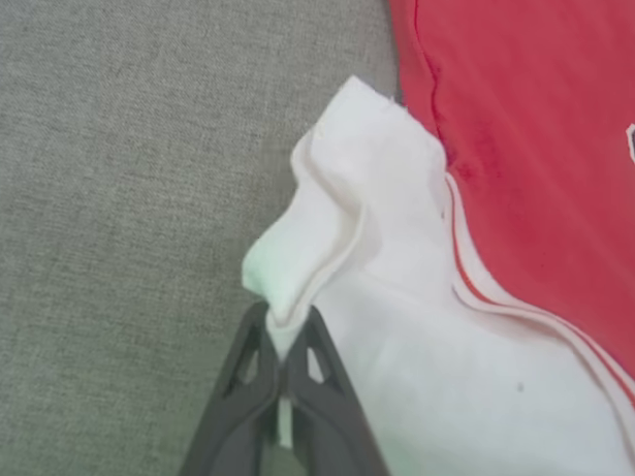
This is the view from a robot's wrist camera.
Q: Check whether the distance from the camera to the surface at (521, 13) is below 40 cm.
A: Yep.
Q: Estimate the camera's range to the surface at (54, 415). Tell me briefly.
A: It's 13.7 cm away.
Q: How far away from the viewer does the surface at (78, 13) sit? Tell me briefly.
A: About 17.9 cm from the camera.
